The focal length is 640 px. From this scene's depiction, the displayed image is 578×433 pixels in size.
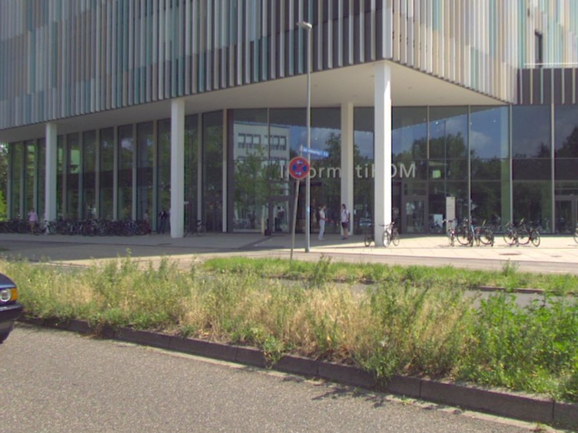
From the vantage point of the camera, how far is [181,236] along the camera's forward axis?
3809cm

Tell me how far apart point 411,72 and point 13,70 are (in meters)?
33.8

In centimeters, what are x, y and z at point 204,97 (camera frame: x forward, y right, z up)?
(3618, -473, 655)

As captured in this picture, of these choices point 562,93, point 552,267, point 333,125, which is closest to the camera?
point 552,267

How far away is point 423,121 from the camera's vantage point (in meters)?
44.6

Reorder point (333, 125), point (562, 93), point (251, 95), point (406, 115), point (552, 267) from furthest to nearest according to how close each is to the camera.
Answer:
point (333, 125)
point (406, 115)
point (562, 93)
point (251, 95)
point (552, 267)

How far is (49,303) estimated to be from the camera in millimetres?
8585

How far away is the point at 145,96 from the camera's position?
127ft

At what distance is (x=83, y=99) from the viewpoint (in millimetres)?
43672

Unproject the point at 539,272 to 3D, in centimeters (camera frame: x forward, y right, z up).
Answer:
(1656, 656, -142)

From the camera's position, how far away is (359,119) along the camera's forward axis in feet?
143

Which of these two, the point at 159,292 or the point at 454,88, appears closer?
the point at 159,292

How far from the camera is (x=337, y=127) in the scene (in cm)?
4738

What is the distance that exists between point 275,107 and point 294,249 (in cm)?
1316

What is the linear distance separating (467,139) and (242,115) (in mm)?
14602

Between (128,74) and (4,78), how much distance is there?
53.8 feet

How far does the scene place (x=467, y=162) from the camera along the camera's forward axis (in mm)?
39221

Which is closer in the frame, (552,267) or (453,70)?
(552,267)

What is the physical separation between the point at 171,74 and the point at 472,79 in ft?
55.5

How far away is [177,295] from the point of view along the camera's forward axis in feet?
26.2

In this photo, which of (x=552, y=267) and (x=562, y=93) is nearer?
(x=552, y=267)

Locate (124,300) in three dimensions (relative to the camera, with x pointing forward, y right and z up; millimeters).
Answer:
(8250, -2083, -1033)

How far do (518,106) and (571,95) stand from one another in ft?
10.5
